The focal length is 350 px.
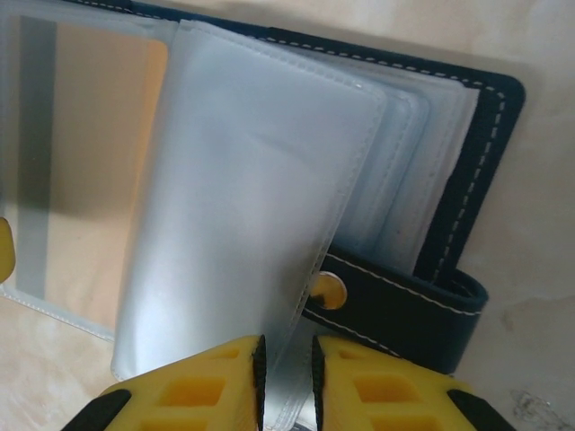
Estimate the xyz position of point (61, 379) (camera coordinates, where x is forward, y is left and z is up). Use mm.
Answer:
(138, 89, -63)

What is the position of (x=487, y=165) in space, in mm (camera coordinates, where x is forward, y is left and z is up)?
(76, -43, 12)

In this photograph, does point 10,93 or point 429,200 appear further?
point 10,93

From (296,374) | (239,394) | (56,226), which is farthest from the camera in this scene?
(56,226)

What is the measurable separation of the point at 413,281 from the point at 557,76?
0.051 metres

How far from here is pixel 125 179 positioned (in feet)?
0.338

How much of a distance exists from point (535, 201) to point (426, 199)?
0.023 m

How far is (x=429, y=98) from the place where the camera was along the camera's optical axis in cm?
7.6

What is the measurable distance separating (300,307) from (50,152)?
91 mm

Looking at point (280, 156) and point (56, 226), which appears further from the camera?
point (56, 226)

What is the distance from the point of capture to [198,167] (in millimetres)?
87

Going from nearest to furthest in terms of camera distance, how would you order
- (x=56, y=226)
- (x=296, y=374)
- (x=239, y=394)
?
(x=239, y=394)
(x=296, y=374)
(x=56, y=226)

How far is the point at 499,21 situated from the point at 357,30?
0.098ft

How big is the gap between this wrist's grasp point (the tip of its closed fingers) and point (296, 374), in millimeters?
6

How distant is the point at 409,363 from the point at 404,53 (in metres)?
0.069

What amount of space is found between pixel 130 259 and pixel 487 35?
10.5cm

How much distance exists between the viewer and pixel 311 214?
79 millimetres

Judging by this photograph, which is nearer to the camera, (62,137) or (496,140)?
(496,140)

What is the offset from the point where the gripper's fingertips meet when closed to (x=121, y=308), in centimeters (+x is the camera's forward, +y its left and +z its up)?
(1.3, 5.1, 0.8)

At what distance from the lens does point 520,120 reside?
0.246ft

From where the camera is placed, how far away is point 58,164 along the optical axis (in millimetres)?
108

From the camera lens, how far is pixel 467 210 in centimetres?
7.8

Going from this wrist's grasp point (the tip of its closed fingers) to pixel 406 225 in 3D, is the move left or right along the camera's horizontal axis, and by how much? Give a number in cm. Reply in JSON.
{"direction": "right", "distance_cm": 2.6}

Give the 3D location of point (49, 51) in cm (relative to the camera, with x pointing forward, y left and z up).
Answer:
(10.4, 7.1, 5.0)

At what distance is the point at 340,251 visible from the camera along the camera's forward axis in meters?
0.077

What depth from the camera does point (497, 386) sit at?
0.276 feet

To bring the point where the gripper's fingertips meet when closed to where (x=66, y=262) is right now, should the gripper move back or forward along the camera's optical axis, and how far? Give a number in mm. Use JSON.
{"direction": "forward", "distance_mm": 24}
